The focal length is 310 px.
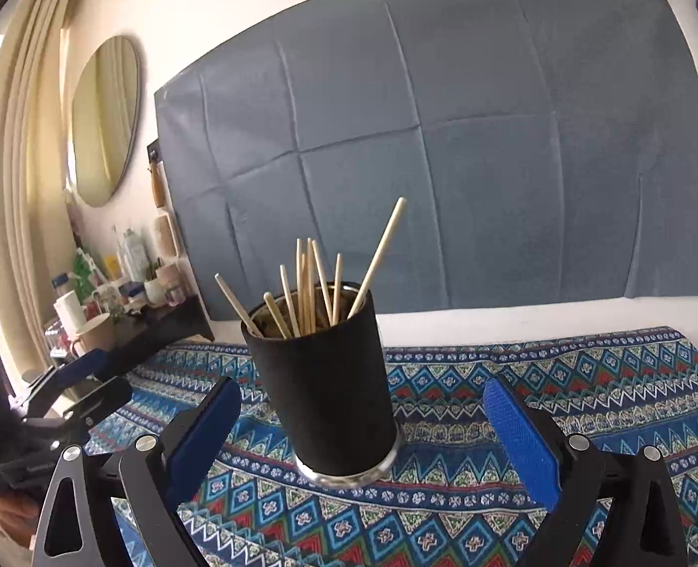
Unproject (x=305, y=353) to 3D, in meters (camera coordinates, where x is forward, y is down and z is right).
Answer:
(0.198, 0.047, -0.029)

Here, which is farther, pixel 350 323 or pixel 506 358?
pixel 506 358

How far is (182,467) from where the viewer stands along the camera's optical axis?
6.1 centimetres

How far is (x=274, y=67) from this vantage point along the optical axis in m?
0.440

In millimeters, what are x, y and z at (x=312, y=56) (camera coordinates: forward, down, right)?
(413, -387, -65)

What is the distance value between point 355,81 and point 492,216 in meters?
0.303

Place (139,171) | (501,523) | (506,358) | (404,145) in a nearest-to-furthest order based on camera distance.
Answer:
1. (501,523)
2. (506,358)
3. (404,145)
4. (139,171)

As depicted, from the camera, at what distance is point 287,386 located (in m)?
0.210

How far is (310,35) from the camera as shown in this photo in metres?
0.397

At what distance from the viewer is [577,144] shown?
1.068 feet

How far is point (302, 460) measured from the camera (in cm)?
25.6

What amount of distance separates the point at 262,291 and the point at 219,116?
38.3 cm

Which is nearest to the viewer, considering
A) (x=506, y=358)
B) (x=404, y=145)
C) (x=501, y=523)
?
(x=501, y=523)

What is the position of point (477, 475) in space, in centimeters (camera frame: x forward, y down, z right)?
(21.5, 17.1, 11.4)

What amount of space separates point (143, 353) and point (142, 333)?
1.75 inches

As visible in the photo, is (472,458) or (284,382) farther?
(472,458)

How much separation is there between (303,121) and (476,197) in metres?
0.309

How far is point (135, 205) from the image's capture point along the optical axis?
0.685 meters

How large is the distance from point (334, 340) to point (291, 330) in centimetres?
8.7

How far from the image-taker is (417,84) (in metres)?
0.383

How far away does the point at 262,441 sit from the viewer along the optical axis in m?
0.313

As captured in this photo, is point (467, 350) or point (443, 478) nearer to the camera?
point (443, 478)

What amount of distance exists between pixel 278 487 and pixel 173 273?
2.009 feet
